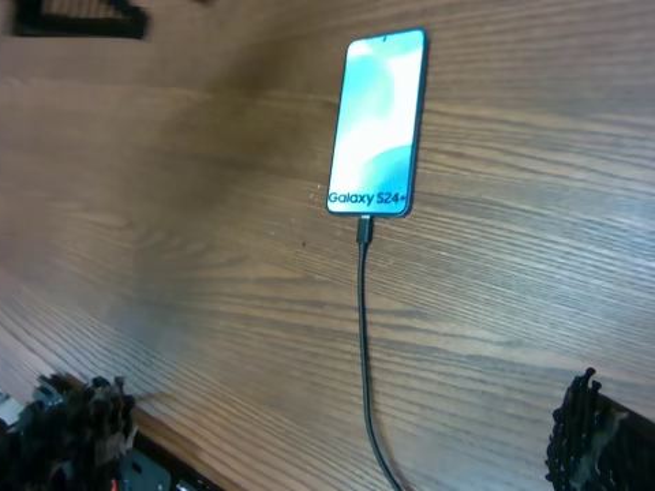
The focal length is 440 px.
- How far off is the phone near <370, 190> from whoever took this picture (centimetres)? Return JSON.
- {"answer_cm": 36.4}
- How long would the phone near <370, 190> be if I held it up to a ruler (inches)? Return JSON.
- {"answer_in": 6.2}
